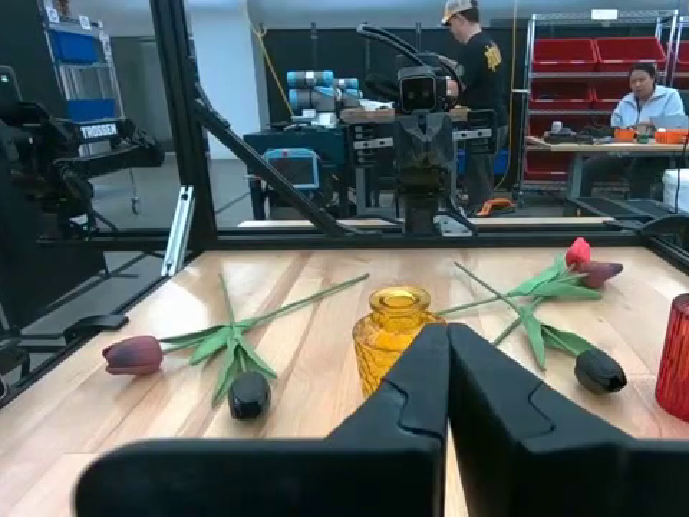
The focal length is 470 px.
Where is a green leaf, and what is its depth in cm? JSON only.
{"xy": [216, 342], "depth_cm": 46.0}
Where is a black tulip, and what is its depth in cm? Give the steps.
Location: (597, 372)
Edge pixels: (581, 355), (617, 391)
Span in pixels = √((617 − 581)² + (391 − 355)²) = 51 px
Physical span ≈ 4.0 cm
Depth = focal length × physical span / span in pixels = 470 × 4.0 / 51 = 36.9 cm
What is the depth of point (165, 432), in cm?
35.4
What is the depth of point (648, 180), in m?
3.173
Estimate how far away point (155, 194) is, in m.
4.299
